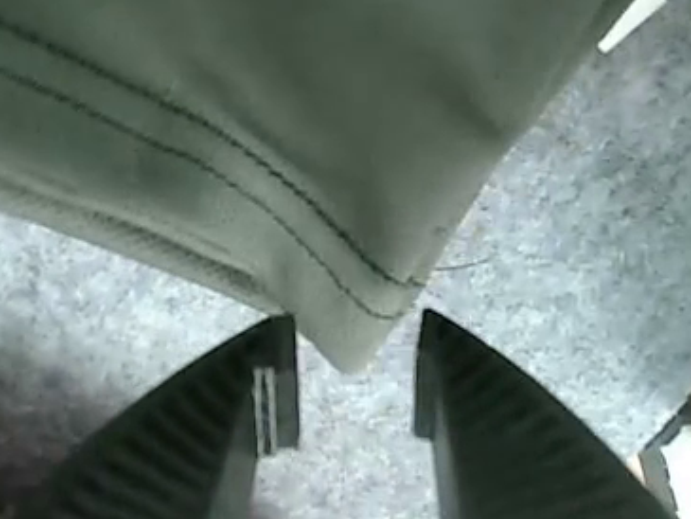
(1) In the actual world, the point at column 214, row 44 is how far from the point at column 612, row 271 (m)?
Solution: Approximately 0.106 m.
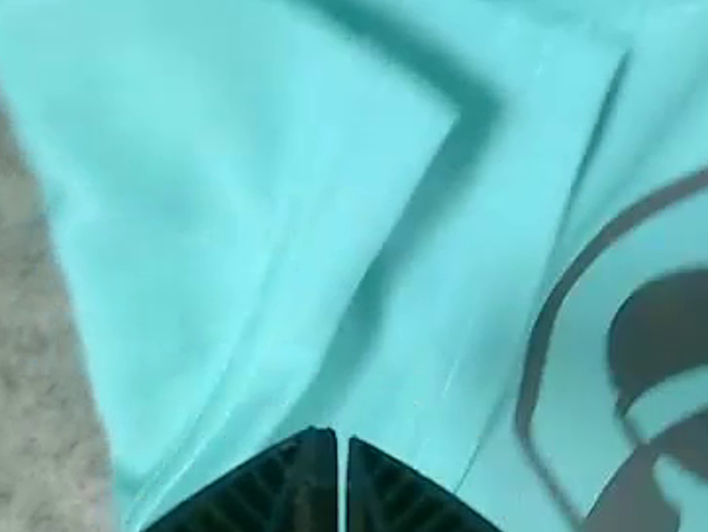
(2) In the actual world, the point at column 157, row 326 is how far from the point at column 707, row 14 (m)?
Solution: Approximately 0.117 m.
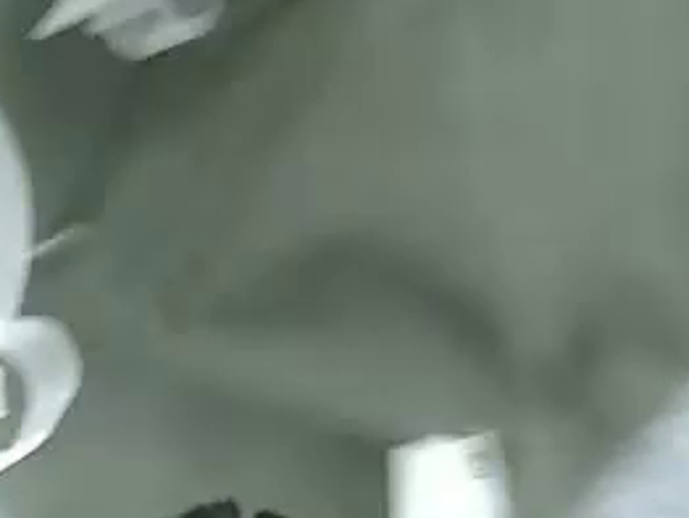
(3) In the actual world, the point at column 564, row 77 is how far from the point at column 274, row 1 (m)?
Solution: Approximately 0.052 m.
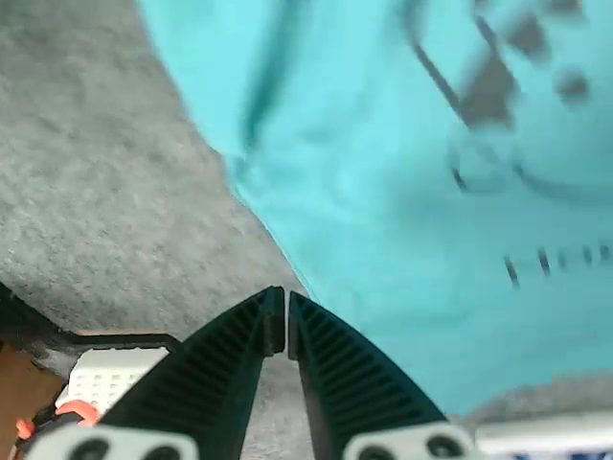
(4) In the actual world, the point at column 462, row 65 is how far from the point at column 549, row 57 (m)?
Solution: Approximately 0.029 m.
